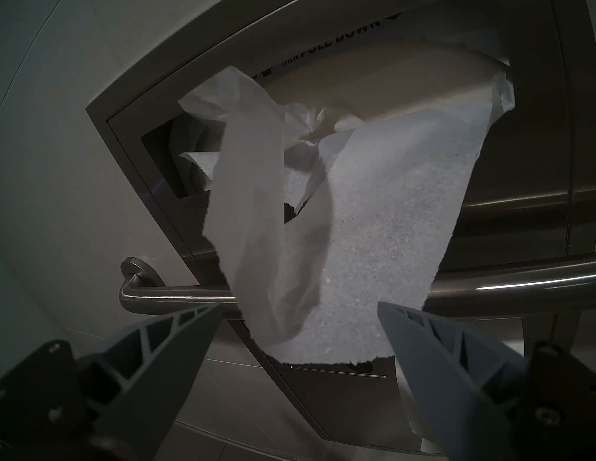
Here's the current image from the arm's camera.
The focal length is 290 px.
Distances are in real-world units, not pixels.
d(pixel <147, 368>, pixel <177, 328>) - 1.9 cm
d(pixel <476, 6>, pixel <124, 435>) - 26.1 cm
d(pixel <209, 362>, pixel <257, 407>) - 18.6 cm
